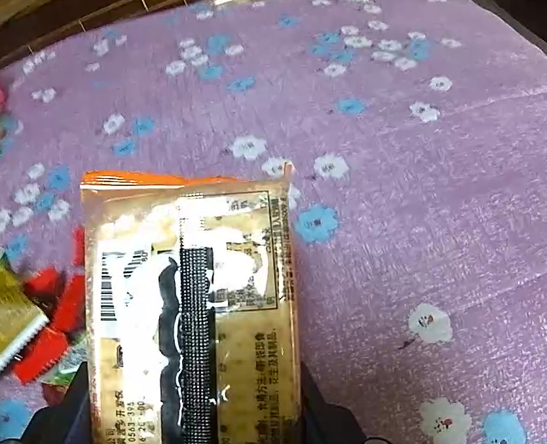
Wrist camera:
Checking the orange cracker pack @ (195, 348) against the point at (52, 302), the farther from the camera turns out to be the point at (52, 302).
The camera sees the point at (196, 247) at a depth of 10.1 centimetres.
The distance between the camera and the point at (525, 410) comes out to 11.3 centimetres.
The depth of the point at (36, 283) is 19.4 centimetres.
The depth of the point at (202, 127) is 28.3 centimetres.
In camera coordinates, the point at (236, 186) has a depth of 10.6 centimetres.
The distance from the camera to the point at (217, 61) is 36.2 centimetres.
